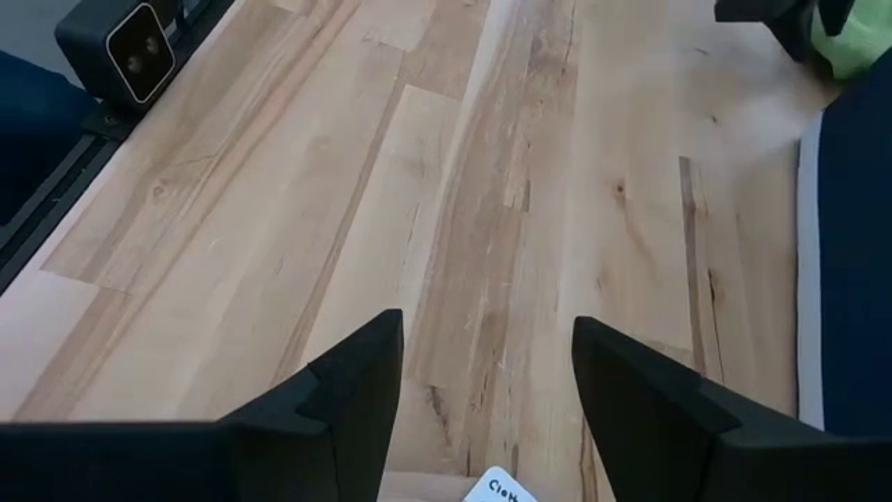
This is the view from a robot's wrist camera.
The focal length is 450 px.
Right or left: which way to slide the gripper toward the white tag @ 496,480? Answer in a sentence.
The white tag @ 496,480 is positioned to the gripper's right.
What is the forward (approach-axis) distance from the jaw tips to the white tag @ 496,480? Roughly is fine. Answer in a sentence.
For the fingertips to be even with the white tag @ 496,480, the arm must advance 6cm.
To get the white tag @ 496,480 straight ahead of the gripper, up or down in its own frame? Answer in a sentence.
In the tool frame, pointing straight at the white tag @ 496,480 requires the gripper to move down.
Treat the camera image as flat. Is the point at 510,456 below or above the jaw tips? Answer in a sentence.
The point at 510,456 appears below the jaw tips in the camera image.
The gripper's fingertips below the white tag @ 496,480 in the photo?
No.
